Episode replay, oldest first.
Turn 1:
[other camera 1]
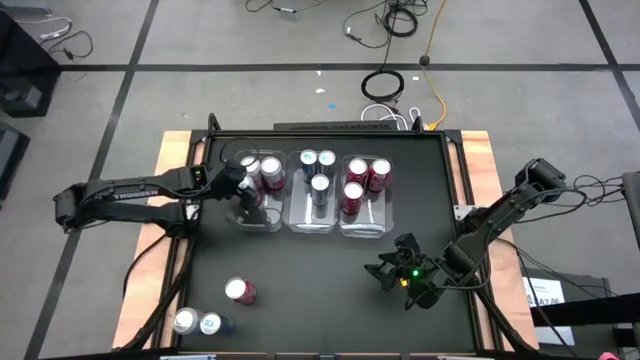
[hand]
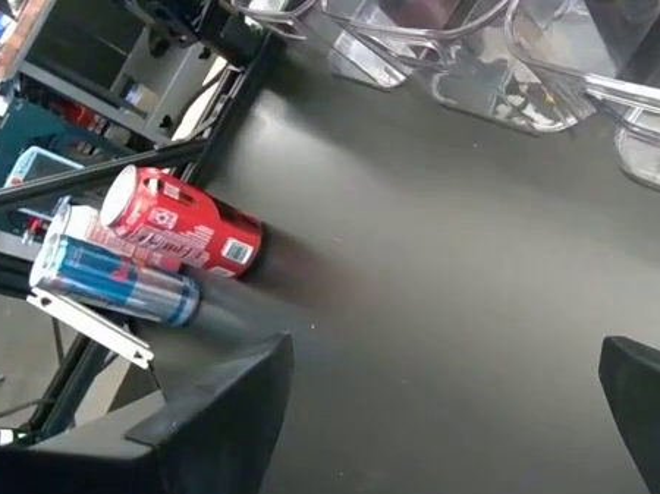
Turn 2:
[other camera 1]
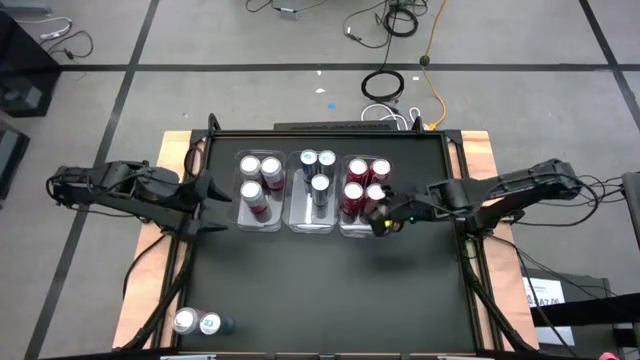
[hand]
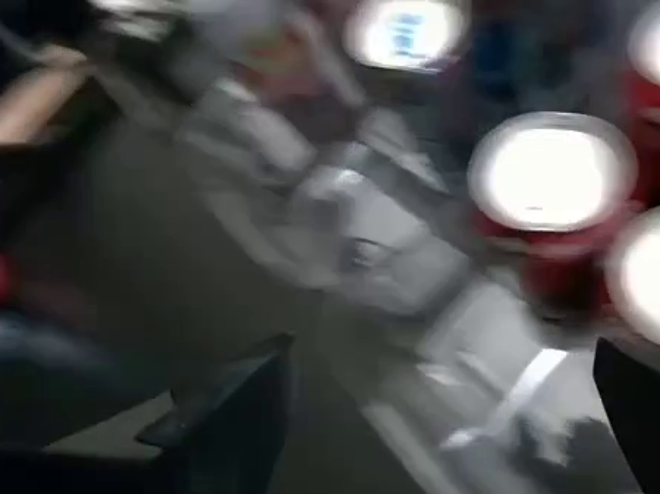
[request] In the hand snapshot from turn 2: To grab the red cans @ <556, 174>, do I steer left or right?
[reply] right
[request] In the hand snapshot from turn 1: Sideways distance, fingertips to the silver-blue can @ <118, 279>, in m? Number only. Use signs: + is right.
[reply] -0.275
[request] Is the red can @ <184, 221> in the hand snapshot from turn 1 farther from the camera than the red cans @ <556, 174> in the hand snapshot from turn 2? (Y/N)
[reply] Y.
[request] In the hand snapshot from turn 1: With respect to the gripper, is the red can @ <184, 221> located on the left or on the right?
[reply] left
